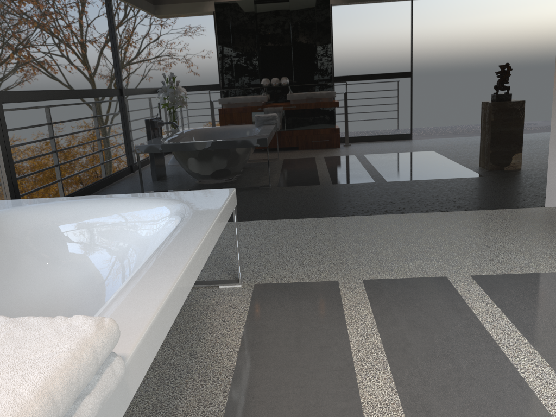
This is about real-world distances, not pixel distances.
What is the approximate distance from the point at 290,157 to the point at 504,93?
1567mm

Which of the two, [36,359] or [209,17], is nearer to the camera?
[36,359]

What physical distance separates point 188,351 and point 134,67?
2304 millimetres

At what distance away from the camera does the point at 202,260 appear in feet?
5.21

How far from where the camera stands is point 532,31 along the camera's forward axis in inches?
129

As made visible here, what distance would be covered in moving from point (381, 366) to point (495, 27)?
2.61 meters

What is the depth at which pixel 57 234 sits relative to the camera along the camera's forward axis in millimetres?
2291

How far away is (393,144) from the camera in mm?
3497

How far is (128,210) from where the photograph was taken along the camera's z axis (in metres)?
2.29

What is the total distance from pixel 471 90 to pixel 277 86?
4.46ft

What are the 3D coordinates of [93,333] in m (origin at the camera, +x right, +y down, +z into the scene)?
(-0.29, 0.20, 0.76)

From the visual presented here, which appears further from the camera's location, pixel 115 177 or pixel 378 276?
pixel 115 177

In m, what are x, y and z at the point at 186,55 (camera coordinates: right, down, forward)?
(-0.65, -1.05, 3.41)

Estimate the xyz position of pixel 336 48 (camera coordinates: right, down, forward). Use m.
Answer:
(0.41, -1.08, 3.35)

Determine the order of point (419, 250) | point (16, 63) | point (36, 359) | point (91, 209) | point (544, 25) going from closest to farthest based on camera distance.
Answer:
point (36, 359) < point (91, 209) < point (419, 250) < point (544, 25) < point (16, 63)

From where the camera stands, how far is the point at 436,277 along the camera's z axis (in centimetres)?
243

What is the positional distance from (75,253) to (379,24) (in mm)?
2441

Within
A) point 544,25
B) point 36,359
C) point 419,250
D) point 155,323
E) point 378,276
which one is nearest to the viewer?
point 36,359

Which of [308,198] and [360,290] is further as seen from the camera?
[308,198]

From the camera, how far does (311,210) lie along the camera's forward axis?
3.64 meters

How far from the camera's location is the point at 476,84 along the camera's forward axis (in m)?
3.37

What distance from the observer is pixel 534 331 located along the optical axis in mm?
1877

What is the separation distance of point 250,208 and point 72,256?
1.59 meters
